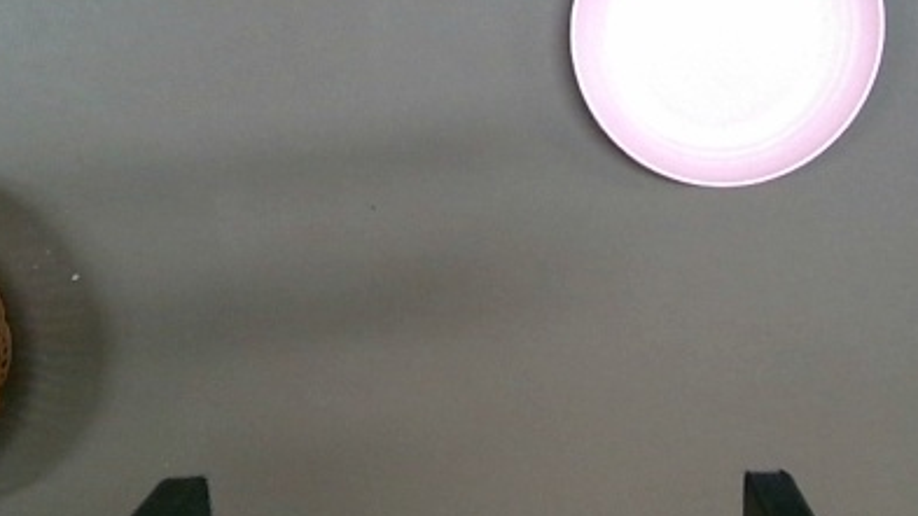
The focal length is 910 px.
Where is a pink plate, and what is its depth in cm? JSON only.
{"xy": [725, 29], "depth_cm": 58.0}
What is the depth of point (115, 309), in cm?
62.6
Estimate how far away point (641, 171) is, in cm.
60.3
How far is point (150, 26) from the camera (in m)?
0.59
